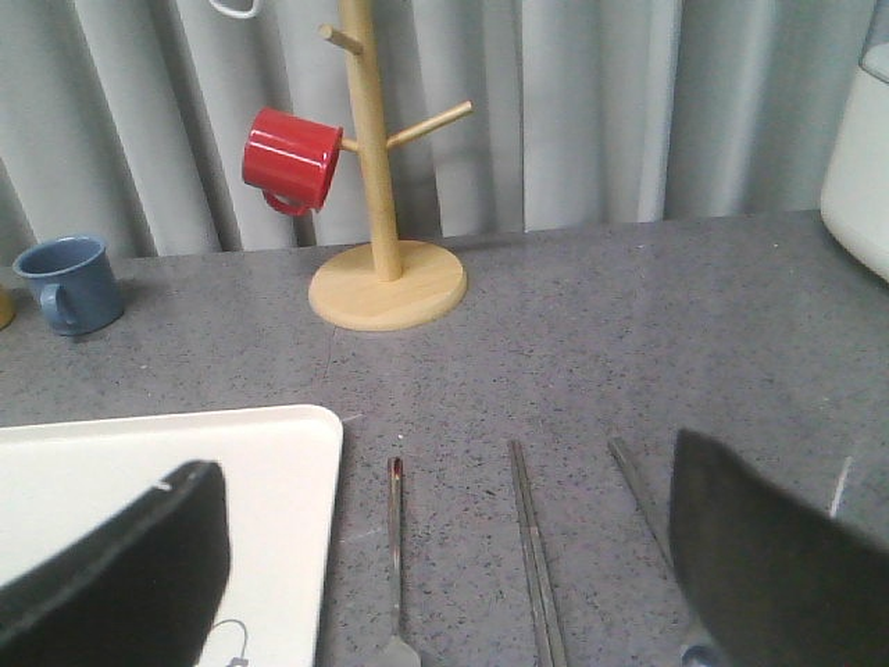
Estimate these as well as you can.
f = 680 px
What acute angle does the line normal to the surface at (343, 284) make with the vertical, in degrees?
1
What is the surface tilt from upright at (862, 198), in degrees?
1
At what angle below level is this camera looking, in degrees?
35
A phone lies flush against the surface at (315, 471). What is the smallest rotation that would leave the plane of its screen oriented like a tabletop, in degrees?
1
